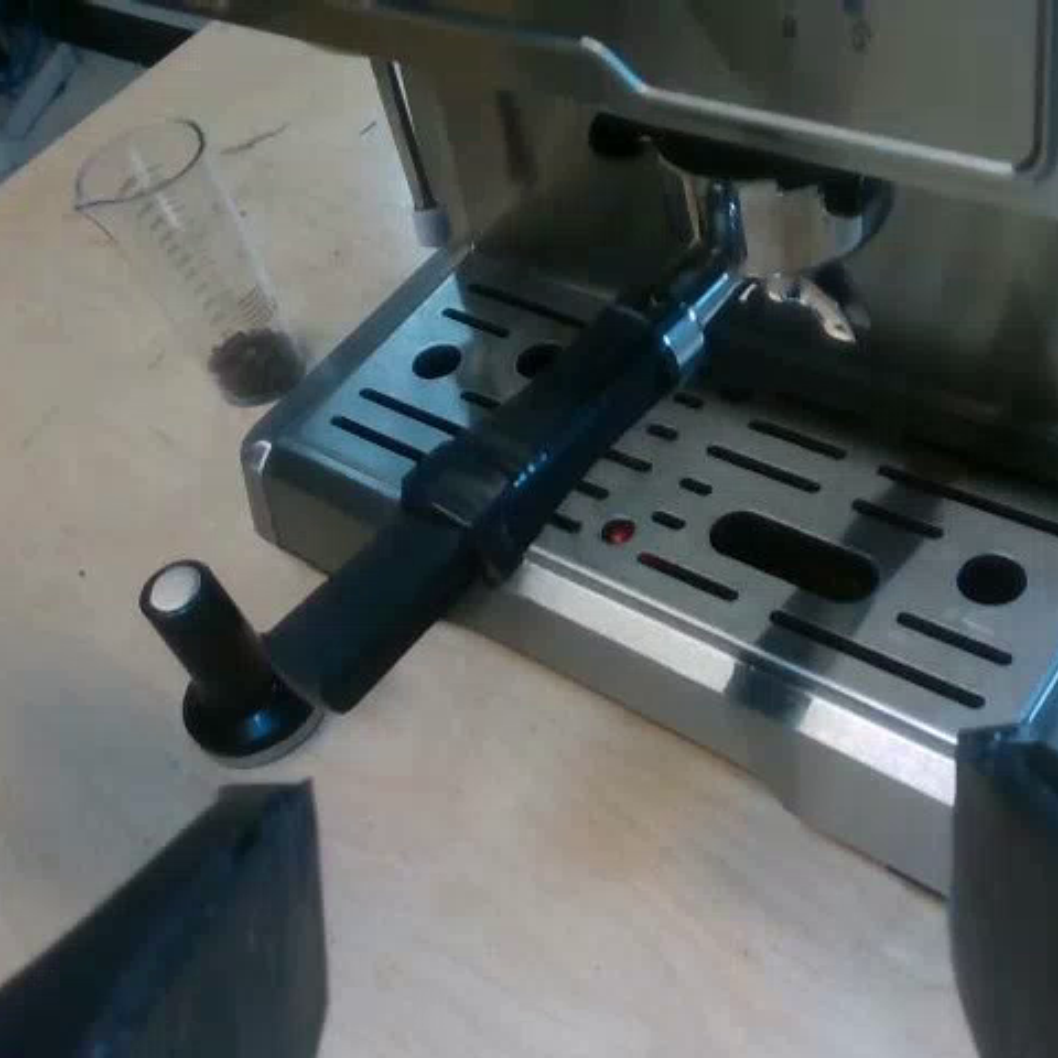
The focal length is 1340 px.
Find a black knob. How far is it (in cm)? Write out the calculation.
Pixel: (214, 651)
Edge pixels: (148, 582), (277, 753)
Span in the image = √((277 − 148)² + (753 − 582)²) = 214 px
True span ≈ 7.5 cm
Distance from the camera = focal length × true span / span in the image = 1340 × 7.5 / 214 = 47.0 cm
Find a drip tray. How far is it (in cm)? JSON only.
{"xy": [765, 662], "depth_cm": 39.0}
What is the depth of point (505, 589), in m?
0.438
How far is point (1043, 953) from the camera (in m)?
0.099
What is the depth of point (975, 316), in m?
0.414
